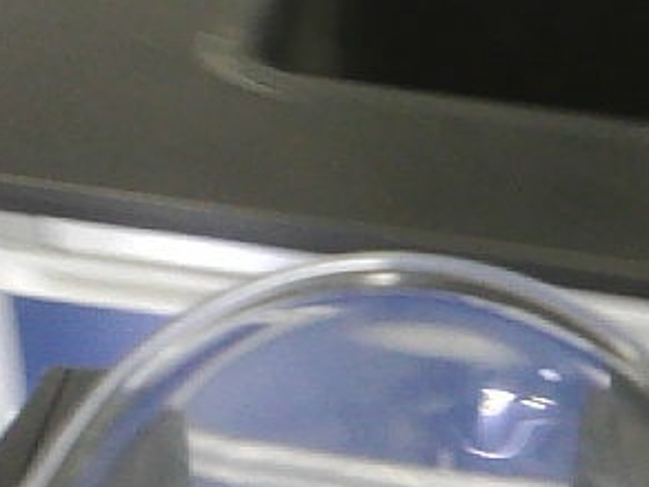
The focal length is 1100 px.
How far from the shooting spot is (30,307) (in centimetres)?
66.3

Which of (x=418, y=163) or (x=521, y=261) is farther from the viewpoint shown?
(x=418, y=163)

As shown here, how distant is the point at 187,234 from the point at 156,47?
0.535ft

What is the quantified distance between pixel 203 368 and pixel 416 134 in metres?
0.555

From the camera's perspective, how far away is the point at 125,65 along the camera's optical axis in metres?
0.692

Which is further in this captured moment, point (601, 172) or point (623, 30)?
point (623, 30)

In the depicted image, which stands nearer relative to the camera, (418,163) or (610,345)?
(610,345)

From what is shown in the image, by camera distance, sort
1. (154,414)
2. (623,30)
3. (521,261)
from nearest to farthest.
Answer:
(154,414)
(521,261)
(623,30)

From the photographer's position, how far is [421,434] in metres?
0.121

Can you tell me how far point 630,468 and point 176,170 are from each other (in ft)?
1.719

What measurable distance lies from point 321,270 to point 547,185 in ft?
1.742

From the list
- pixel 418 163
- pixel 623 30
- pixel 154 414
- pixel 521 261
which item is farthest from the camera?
pixel 623 30

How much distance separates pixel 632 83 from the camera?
38.17 inches

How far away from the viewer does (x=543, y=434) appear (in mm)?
120

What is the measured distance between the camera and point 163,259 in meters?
0.619

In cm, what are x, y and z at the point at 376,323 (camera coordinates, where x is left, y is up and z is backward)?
(-0.6, -0.9, -11.9)

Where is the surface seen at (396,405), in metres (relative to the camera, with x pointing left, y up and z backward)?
(-0.008, -0.018, -0.121)

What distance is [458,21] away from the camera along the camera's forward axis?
3.205 ft

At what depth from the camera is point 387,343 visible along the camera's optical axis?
120 mm

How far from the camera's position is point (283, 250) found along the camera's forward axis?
0.601 m

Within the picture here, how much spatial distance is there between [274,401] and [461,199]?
50.5 centimetres

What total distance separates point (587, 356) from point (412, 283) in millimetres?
20

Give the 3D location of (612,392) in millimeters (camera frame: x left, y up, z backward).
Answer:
(-30, -15, -115)
